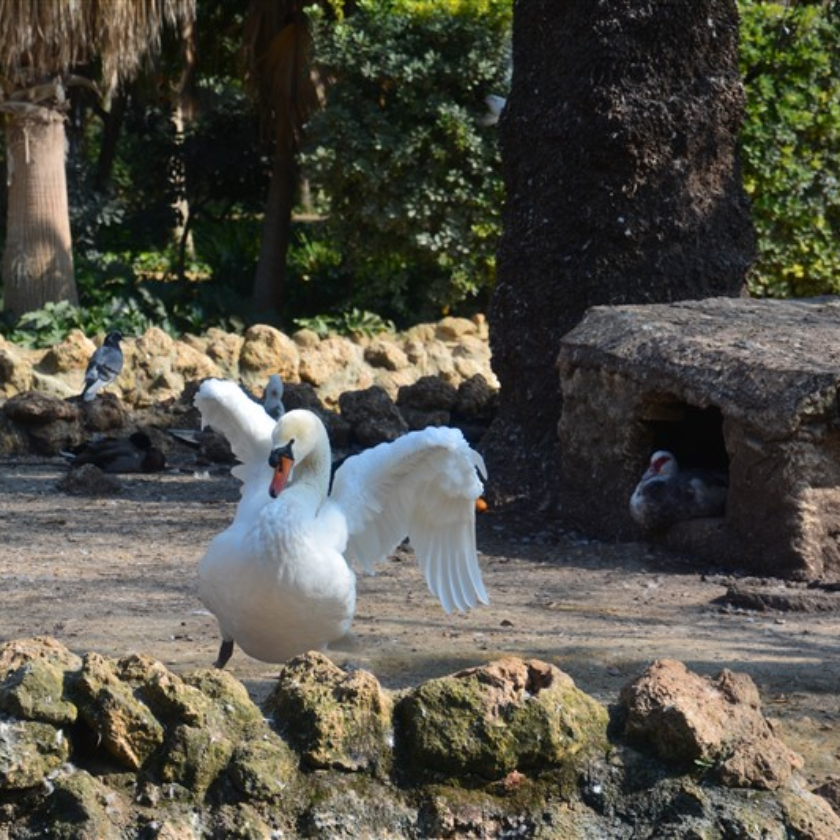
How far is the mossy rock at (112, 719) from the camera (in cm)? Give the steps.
Edge pixels: (78, 673), (149, 760)
Real span ~ 27.9 cm
Apparent span = sqrt((149 - 78)**2 + (760 - 673)**2) = 112 px
Focal length ~ 3050 px
Depth = focal length * real span / apparent span = 3050 * 27.9 / 112 = 759.8 cm
